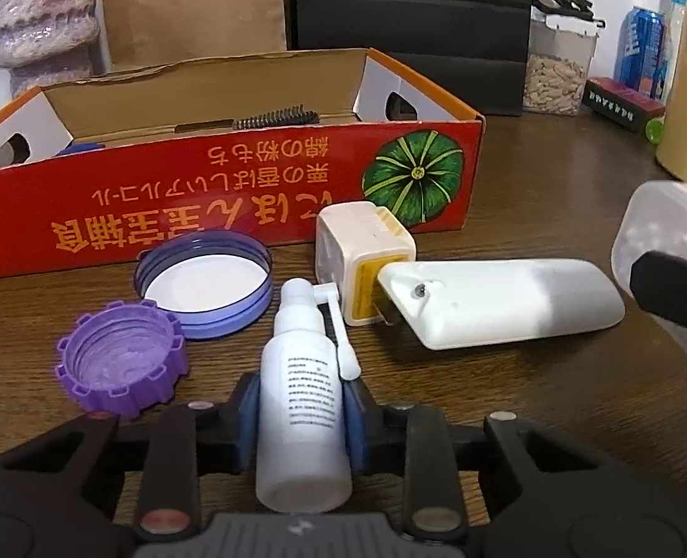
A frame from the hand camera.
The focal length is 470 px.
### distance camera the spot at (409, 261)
Approximately 19.0 cm

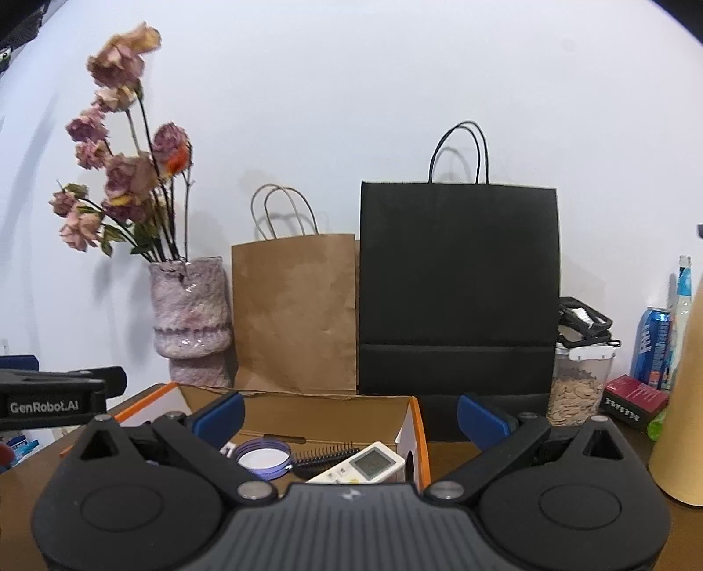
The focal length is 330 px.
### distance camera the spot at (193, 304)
Approximately 43.4 cm

